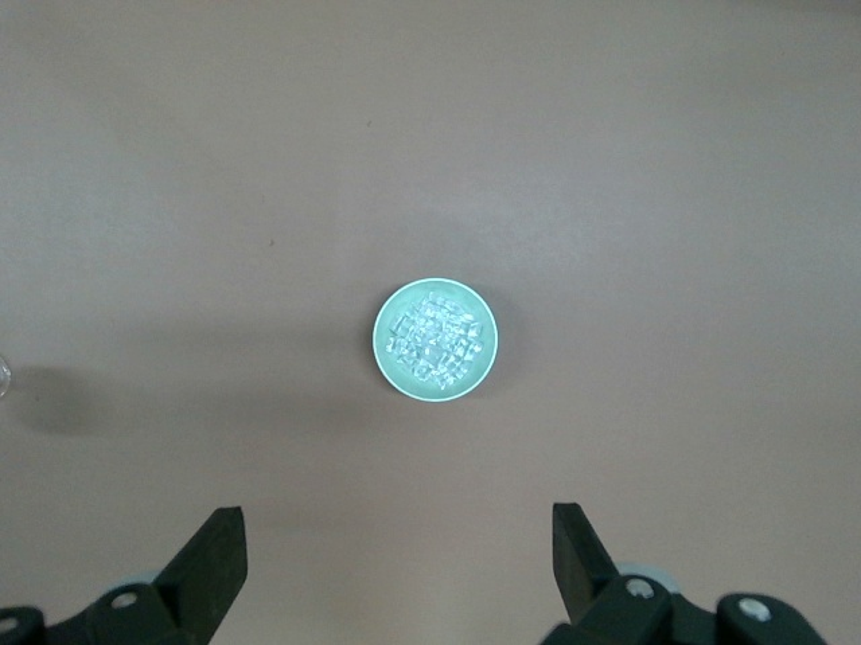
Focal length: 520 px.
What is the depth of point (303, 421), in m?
0.627
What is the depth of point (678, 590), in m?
0.660
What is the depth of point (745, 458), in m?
0.643
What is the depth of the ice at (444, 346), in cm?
60.0
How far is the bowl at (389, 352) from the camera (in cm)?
58.2
